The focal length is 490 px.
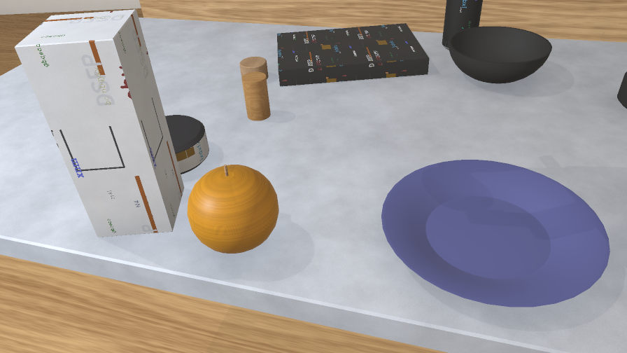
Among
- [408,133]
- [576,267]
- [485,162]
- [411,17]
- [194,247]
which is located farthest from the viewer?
[411,17]

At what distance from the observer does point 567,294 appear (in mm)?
356

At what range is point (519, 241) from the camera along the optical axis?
1.386ft

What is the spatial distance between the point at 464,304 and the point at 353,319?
8.7 cm

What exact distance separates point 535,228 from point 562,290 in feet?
0.27

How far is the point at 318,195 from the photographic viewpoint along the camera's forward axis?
496 millimetres

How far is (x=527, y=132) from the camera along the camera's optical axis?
0.57 m

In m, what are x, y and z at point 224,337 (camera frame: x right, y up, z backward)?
(-0.220, -0.401, -1.208)

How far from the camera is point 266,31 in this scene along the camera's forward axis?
34.82 inches

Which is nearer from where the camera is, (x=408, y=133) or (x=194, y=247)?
(x=194, y=247)

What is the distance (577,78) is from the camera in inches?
26.37

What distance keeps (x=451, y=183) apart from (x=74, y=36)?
13.97 inches

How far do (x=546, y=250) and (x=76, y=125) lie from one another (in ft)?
1.32

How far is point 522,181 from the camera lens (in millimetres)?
472

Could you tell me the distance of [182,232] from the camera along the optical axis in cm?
46.2

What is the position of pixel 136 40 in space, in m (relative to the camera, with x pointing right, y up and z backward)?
(-0.146, 0.112, -0.400)

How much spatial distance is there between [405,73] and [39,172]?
492mm

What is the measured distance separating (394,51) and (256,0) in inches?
17.18

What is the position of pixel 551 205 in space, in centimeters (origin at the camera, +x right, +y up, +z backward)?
(21.9, -2.7, -44.6)

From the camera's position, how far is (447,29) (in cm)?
75.4

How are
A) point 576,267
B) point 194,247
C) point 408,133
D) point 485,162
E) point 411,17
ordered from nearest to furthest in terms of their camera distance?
1. point 576,267
2. point 194,247
3. point 485,162
4. point 408,133
5. point 411,17

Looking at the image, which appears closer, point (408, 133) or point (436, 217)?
point (436, 217)

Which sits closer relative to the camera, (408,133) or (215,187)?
(215,187)
